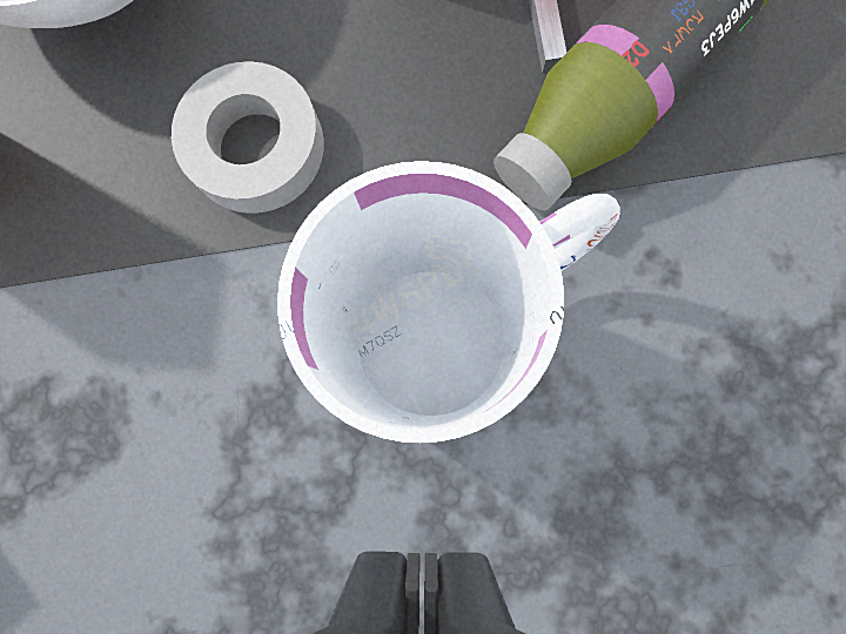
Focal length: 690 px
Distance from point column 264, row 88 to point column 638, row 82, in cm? 15.4
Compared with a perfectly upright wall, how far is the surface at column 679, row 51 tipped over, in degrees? 56
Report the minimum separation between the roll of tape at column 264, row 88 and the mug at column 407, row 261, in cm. 5.2
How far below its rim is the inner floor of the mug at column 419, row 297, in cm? 9.7
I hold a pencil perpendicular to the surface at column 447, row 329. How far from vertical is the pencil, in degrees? 0
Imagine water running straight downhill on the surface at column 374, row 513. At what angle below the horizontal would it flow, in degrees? 0
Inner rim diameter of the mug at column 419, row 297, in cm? 7.4
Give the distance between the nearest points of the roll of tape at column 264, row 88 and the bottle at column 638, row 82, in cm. 7.6
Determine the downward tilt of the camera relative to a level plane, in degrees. 80
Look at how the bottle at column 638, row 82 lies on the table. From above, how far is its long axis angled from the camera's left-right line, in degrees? 47
